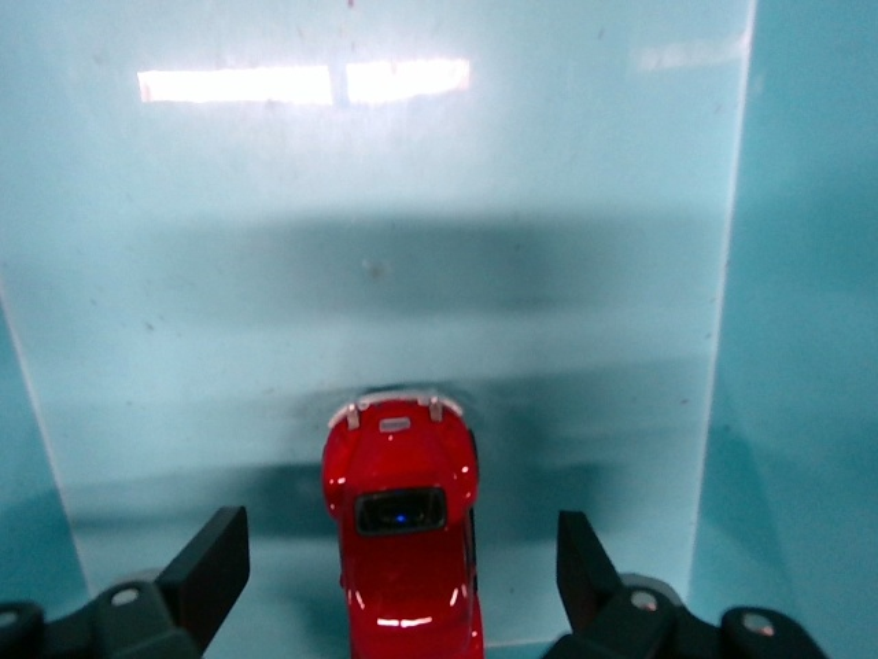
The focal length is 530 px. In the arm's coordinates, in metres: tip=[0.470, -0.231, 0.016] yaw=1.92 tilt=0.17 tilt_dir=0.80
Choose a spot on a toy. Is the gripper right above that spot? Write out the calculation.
Toy: at (402, 534)
Where the gripper would land: (407, 525)
Offset right in the image ≈ -0.001 m
Offset up in the image ≈ 0.009 m
Image right, in the arm's axes = (cos(yaw), sin(yaw)) = (cos(1.92), sin(1.92)) = (-0.342, 0.940)
Image up, in the arm's axes = (-sin(yaw), cos(yaw)) = (-0.940, -0.342)
Move = offset right × image right + offset up × image up = -0.001 × (-0.342, 0.940) + 0.009 × (-0.940, -0.342) = (-0.008, -0.004) m
Target = tip + move = (0.470, -0.231) + (-0.008, -0.004) = (0.462, -0.235) m
Length of the move = √((-0.008)² + (-0.004)²) = 0.009 m
Lined up (within 0.02 m)? 0.009 < 0.02, so yes
